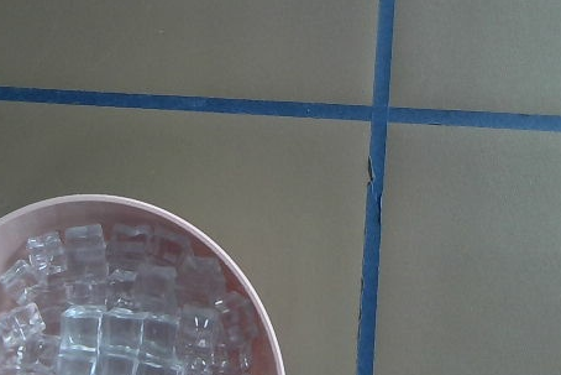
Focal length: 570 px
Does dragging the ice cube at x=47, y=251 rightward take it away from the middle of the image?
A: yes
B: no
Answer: B
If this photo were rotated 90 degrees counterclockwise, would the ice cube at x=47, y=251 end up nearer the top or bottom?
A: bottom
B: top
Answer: A
